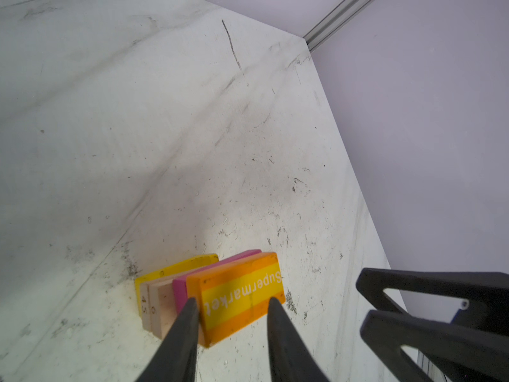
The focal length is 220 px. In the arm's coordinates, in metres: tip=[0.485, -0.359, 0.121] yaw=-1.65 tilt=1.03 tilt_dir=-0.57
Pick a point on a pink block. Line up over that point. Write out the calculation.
Pink block: at (180, 288)
Going straight down, the gripper lands at: (220, 310)
Gap right in the image ≈ -0.012 m
Gap up in the image ≈ 0.009 m
Image right, in the arm's axes = (cos(yaw), sin(yaw)) = (cos(-1.65), sin(-1.65)) = (-0.079, -0.997)
Image up, in the arm's axes = (-sin(yaw), cos(yaw)) = (0.997, -0.079)
Move = gap right * image right + gap up * image up = -0.012 * (-0.079, -0.997) + 0.009 * (0.997, -0.079) = (0.010, 0.011) m
Target = tip + move = (0.485, -0.359) + (0.010, 0.011) = (0.495, -0.348) m
Length of the move = sqrt(0.010^2 + 0.011^2) = 0.015 m
Lined up to begin with (within 0.02 m)? 0.015 < 0.02, so yes
